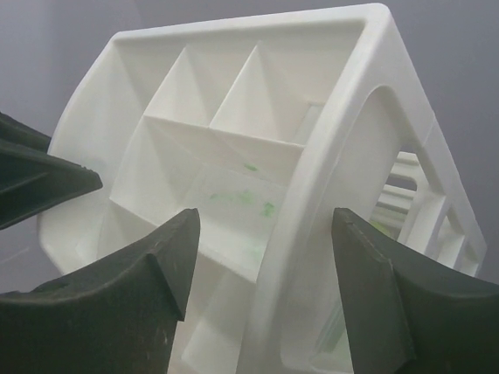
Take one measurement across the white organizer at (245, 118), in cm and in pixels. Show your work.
Physical size ≈ 28.0 cm
Edges: (40, 221), (458, 177)
Size in pixels = √((458 - 40)² + (221 - 177)²) = 420 px
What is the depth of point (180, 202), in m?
0.278
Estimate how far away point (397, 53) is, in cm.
15.1
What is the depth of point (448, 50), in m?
0.484
